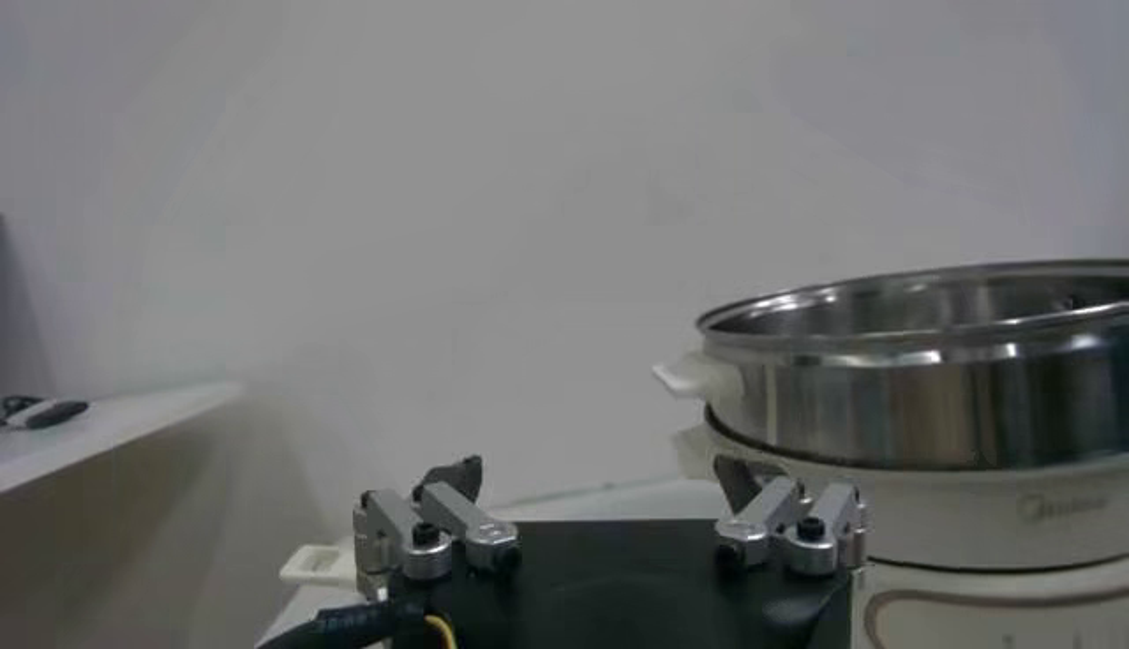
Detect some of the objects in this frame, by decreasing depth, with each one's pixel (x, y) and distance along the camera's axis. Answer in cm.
white plastic handle: [311, 565], 42.1 cm
white plastic handle: [694, 448], 40.2 cm
white plastic handle: [695, 374], 37.5 cm
white electric cooker: [979, 415], 27.5 cm
silver steamer pot: [1013, 365], 26.8 cm

